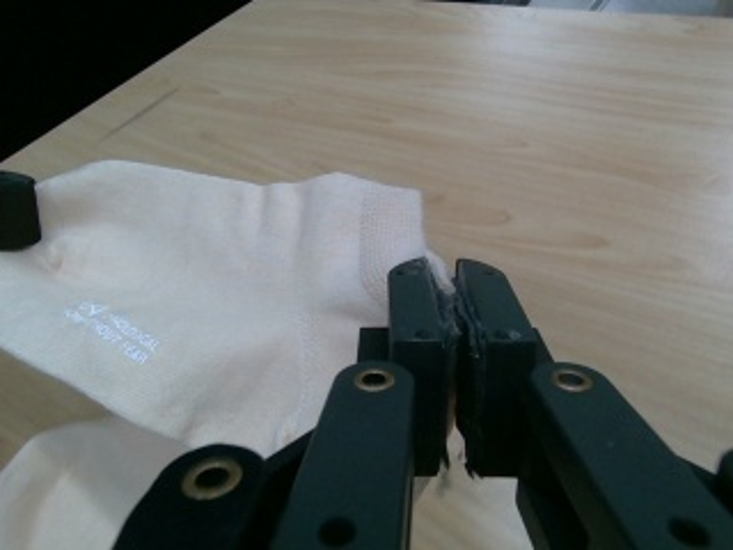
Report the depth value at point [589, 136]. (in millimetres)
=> about 286 millimetres
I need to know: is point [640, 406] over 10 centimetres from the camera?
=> yes
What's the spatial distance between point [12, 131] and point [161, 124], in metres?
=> about 0.245 metres
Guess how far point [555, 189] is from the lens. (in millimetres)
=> about 265 millimetres
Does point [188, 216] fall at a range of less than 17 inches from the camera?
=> yes
